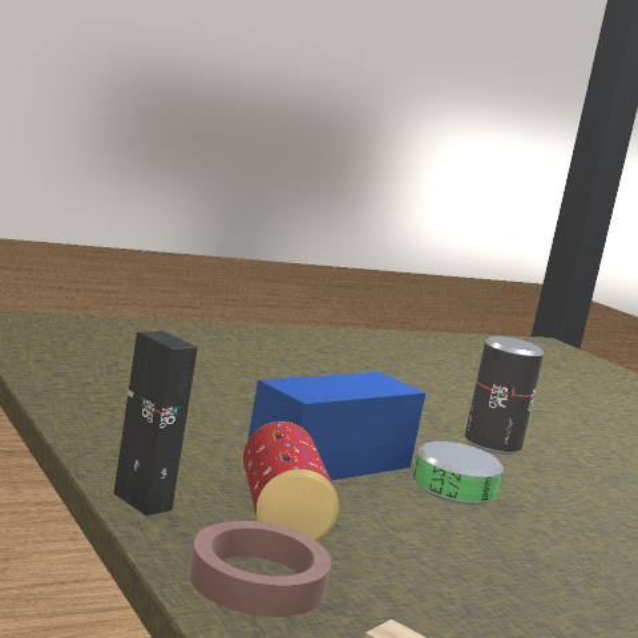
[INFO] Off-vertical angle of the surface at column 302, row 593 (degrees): 0
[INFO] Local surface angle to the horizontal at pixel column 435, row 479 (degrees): 90
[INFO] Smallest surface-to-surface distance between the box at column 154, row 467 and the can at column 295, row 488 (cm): 6.1
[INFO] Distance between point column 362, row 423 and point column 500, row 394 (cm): 21.9
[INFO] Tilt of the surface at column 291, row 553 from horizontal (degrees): 90
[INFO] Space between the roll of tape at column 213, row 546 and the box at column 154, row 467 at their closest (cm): 7.3
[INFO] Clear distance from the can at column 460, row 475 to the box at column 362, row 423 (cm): 1.3
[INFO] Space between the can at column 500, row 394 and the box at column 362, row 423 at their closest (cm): 13.0
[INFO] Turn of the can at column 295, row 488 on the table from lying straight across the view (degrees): 81
